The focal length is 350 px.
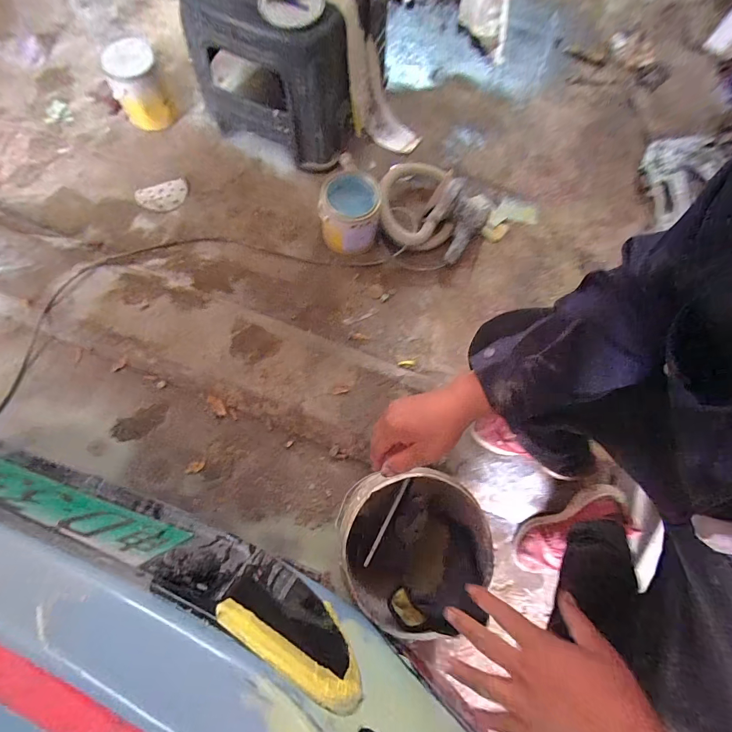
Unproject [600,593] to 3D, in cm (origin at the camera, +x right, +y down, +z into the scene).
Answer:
(33.6, 32.5, 49.7)

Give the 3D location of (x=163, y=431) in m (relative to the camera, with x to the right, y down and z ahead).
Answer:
(-0.509, 0.165, 0.872)

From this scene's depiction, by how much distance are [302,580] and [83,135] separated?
148.9 cm

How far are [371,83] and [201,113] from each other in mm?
553

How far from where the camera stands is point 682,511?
399 millimetres

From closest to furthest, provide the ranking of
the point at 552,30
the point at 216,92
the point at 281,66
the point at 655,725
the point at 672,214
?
1. the point at 655,725
2. the point at 281,66
3. the point at 216,92
4. the point at 672,214
5. the point at 552,30

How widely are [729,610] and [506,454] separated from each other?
1.630 ft

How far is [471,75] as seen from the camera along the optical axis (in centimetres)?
125.9

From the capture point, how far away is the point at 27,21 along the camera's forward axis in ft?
3.890

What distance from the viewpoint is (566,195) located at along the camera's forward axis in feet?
3.743

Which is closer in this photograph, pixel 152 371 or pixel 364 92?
pixel 152 371

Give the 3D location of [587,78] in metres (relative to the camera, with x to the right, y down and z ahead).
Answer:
(0.790, -1.026, 1.240)

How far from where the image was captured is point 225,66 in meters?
1.236

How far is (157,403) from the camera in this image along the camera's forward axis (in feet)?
2.904

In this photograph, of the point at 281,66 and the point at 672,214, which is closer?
the point at 281,66

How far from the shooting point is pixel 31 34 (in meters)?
1.192

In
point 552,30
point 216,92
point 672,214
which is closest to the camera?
point 216,92

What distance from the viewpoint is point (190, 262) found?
3.315 ft

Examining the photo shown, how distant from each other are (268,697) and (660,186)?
5.159 feet

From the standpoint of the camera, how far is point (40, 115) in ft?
3.701

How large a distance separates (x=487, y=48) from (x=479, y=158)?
1.760 feet

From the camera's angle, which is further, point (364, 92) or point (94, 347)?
point (364, 92)
